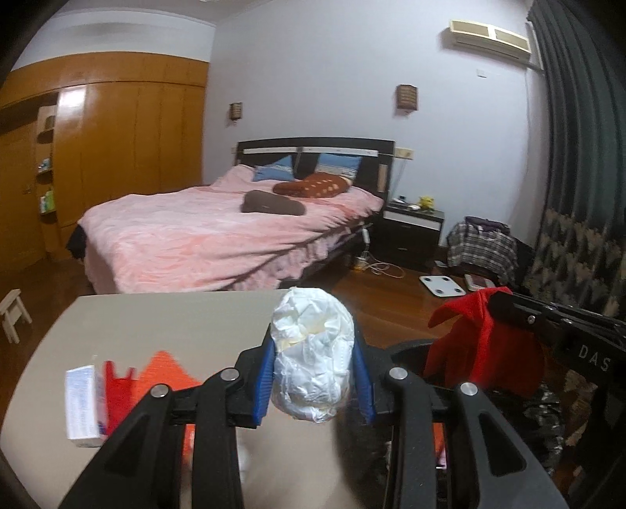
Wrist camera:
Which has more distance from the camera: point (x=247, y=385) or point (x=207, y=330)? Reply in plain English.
It's point (x=207, y=330).
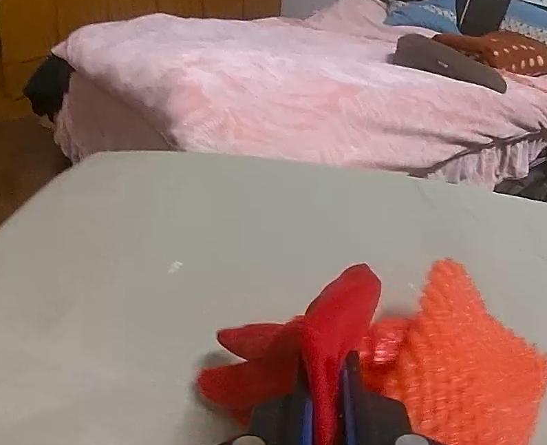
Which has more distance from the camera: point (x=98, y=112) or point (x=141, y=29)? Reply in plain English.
It's point (x=141, y=29).
